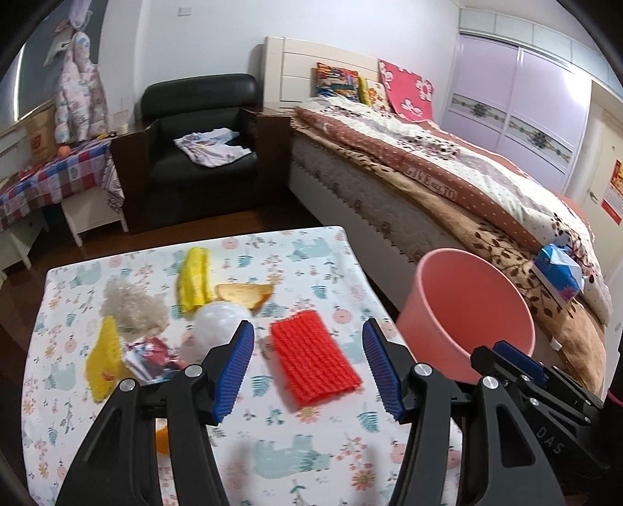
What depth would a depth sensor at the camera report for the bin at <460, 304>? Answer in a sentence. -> In this image, the depth of the bin at <460, 304> is roughly 38.7 centimetres.
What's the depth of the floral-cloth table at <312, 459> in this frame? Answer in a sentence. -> From the lens, the floral-cloth table at <312, 459> is about 15.5 centimetres away.
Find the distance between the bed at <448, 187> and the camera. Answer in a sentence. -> The depth at the bed at <448, 187> is 55.8 centimetres.
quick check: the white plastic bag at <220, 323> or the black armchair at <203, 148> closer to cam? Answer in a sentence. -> Weighing the white plastic bag at <220, 323> against the black armchair at <203, 148> for camera distance, the nearer is the white plastic bag.
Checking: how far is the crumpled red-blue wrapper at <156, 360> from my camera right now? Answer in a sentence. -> The depth of the crumpled red-blue wrapper at <156, 360> is 17.3 centimetres.
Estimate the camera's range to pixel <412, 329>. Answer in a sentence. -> The distance from the camera to pixel <412, 329> is 28.6 centimetres.
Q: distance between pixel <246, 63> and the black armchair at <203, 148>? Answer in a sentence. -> The distance of pixel <246, 63> from the black armchair at <203, 148> is about 93.4 centimetres.
